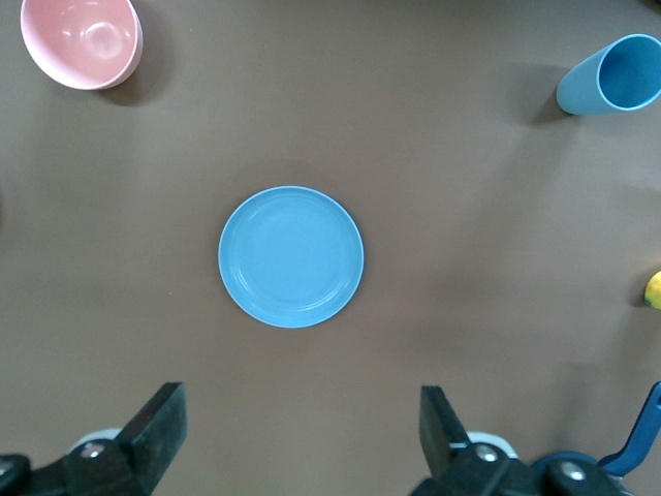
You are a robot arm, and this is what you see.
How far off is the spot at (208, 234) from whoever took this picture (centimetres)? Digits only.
56.7
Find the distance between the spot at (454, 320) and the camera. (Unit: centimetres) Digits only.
59.1
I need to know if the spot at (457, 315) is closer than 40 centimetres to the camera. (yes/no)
no
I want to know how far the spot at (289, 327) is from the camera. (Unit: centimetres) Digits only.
57.7
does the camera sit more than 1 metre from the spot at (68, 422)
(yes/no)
no
